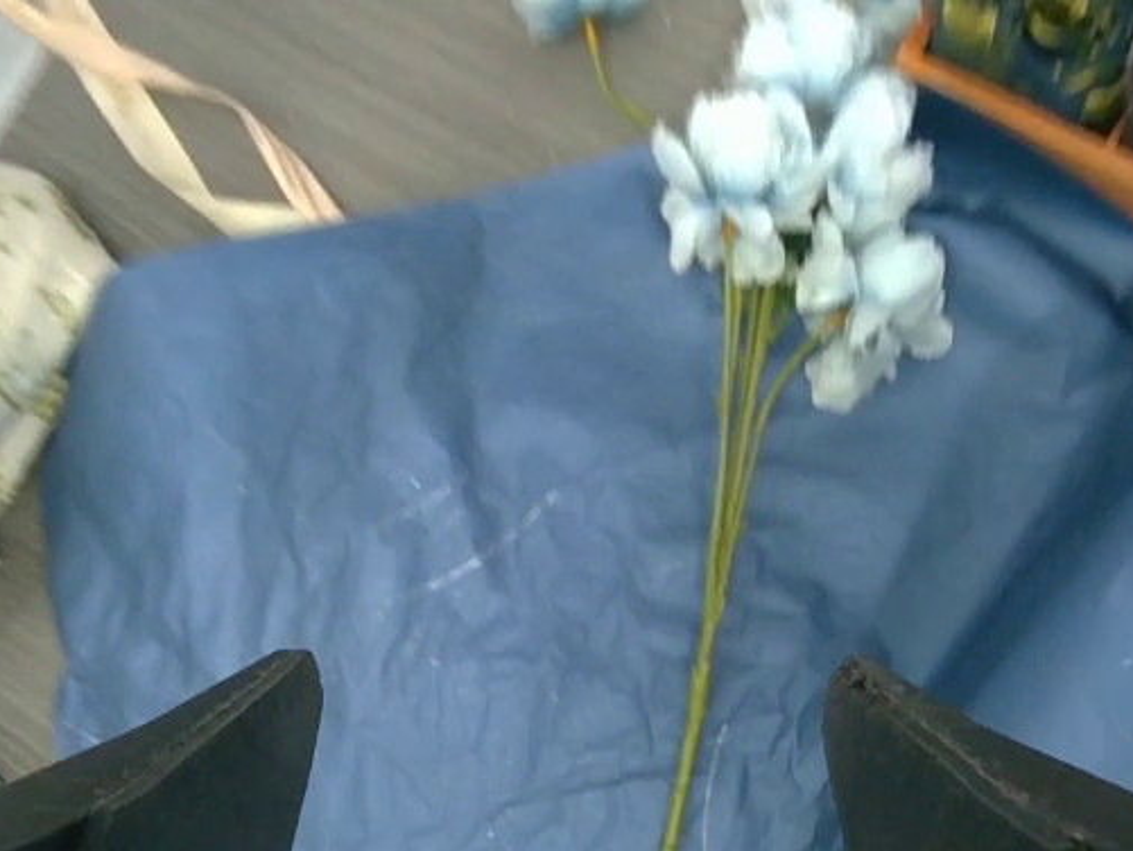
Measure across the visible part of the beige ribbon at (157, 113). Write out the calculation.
True span ≈ 4.6 cm
Edge pixels: (129, 150), (186, 77)
Span in the image = √((186 - 129)² + (150 - 77)²) = 93 px
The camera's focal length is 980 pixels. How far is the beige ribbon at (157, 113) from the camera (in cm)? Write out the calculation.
Distance from the camera = focal length · true span / span in the image = 980 · 4.6 / 93 = 48.5 cm
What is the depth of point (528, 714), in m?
0.432
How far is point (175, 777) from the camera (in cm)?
9.8
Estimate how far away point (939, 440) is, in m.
0.408
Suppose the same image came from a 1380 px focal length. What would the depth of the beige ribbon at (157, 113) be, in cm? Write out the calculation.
Distance from the camera = focal length · true span / span in the image = 1380 · 4.6 / 93 = 68.3 cm
